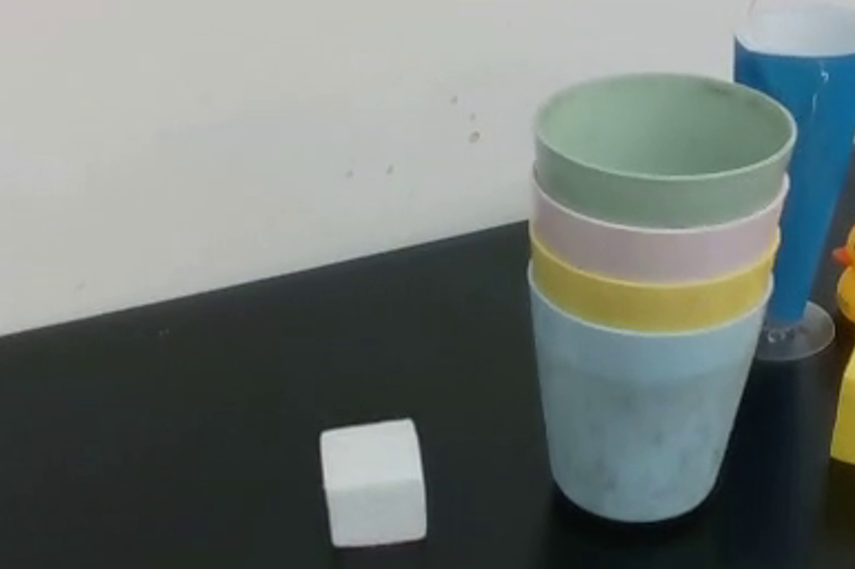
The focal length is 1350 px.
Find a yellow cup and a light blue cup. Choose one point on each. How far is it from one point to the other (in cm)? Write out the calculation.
Yellow cup: at (607, 301), depth ~ 42.4 cm
Light blue cup: at (638, 405), depth ~ 44.7 cm
Gap across the image ~ 3.4 cm
Depth gap = 44.7 - 42.4 = 2.3 cm
Total distance = sqrt(gap across the image**2 + depth gap**2) = sqrt(3.4**2 + 2.3**2) = 4.1 cm
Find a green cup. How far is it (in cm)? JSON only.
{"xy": [638, 150], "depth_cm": 44.7}
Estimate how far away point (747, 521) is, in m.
0.485
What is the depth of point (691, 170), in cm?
45.0
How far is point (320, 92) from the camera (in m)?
0.602
